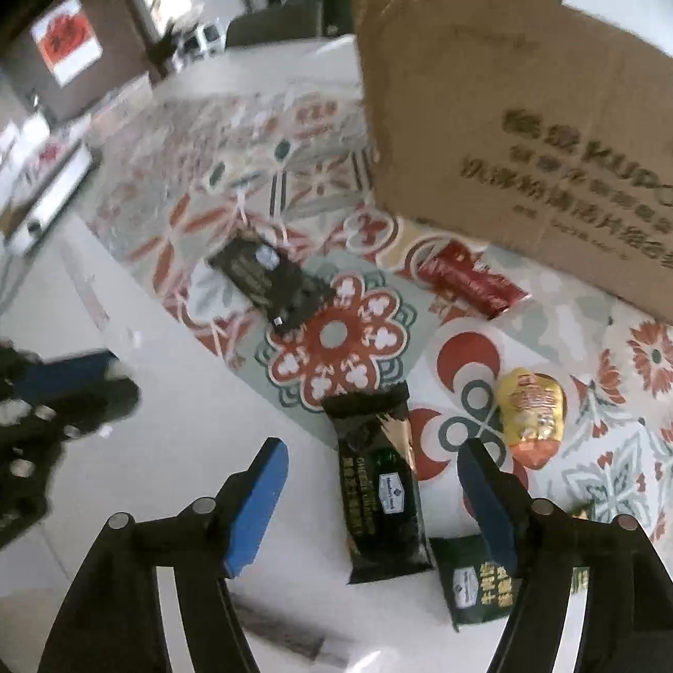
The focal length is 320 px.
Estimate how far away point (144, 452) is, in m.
0.158
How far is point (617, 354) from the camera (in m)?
0.151
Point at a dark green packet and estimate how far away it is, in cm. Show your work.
Location: (378, 478)
Opposite edges: (340, 489), (416, 477)
Size in pixels = √((416 - 340)² + (489 - 477)²) = 77 px
Actual size ≈ 3.4 cm
Distance = focal length · actual size / size in pixels = 320 · 3.4 / 77 = 14.1 cm
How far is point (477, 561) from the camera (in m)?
0.115
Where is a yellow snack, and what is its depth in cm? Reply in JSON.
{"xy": [530, 400], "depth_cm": 13.2}
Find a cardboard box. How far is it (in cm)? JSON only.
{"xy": [530, 127], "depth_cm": 9.6}
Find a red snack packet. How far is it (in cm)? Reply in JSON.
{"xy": [452, 269], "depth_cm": 15.9}
